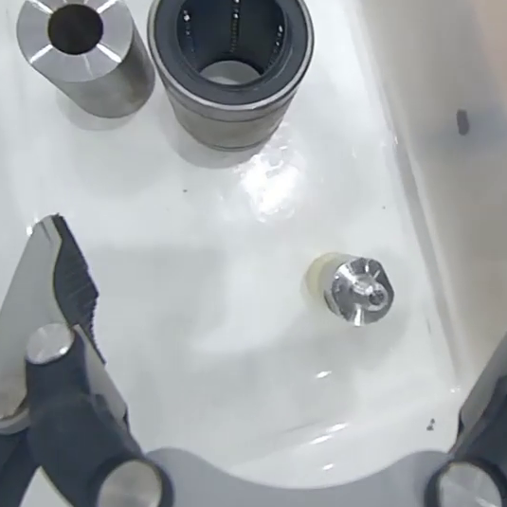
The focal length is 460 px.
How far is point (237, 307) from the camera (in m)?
0.207
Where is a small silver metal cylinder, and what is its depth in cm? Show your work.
Location: (76, 32)
Endpoints: (56, 86), (125, 4)
Apparent span = sqrt((125 - 56)**2 + (86 - 4)**2) = 107 px
Physical span ~ 3.7 cm
Depth = focal length * physical span / apparent span = 460 * 3.7 / 107 = 15.9 cm
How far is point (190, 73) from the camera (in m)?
0.140
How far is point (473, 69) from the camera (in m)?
0.158
